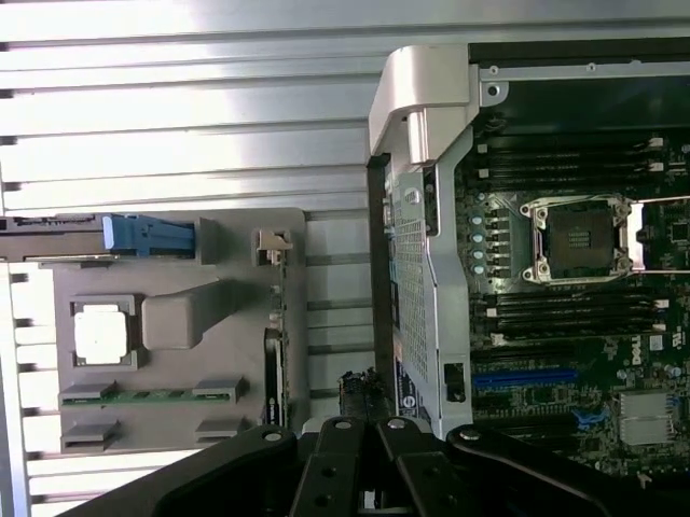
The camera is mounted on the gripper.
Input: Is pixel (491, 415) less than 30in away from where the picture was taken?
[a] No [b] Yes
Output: b
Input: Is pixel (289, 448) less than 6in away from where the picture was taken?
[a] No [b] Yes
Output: b
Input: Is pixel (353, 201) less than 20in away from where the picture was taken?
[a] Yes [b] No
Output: a
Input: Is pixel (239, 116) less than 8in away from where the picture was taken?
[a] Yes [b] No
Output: b
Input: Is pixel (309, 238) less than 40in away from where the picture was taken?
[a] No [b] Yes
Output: b
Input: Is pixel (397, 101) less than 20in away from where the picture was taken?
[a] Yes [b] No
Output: a
